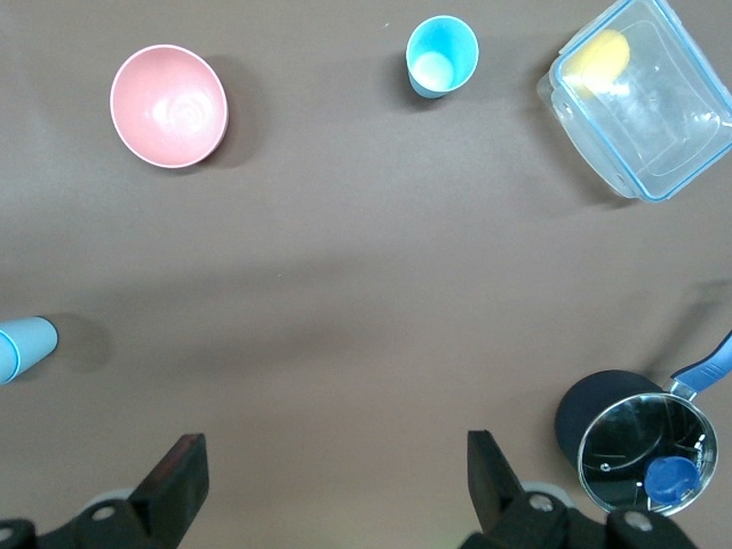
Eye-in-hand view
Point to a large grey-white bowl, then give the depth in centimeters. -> Not found
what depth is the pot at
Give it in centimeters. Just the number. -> 59
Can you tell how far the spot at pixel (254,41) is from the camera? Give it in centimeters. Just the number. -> 54
